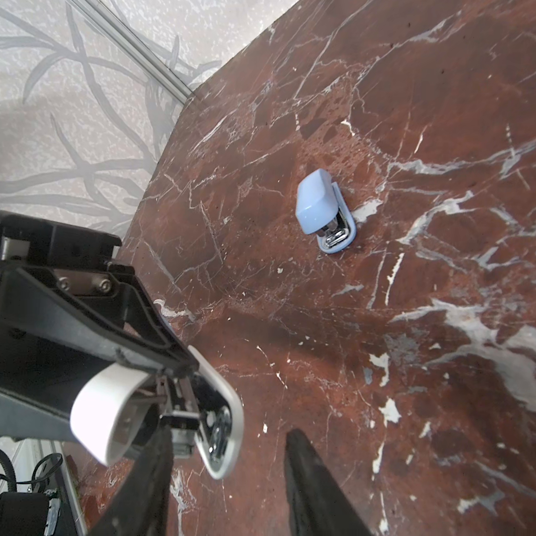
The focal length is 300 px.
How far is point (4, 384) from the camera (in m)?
0.123
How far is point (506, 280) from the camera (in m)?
0.141
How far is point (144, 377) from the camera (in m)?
0.103
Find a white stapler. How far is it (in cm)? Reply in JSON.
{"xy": [104, 412], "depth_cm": 9.2}
